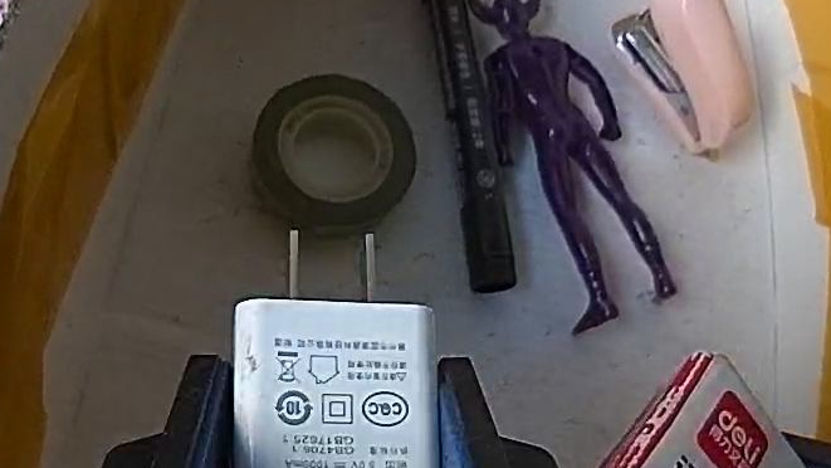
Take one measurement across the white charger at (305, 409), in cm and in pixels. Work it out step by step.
Real size ≈ 2.9 cm
Edge pixels: (234, 409), (435, 409)
Size in pixels = 435 - 234 = 201 px
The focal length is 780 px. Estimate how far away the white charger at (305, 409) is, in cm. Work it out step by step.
Distance = focal length × real size / size in pixels = 780 × 2.9 / 201 = 11.3 cm
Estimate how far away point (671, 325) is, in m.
0.229
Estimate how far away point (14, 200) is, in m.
0.119
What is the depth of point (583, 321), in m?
0.222
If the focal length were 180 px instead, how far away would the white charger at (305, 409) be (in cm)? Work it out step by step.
Distance = focal length × real size / size in pixels = 180 × 2.9 / 201 = 2.6 cm
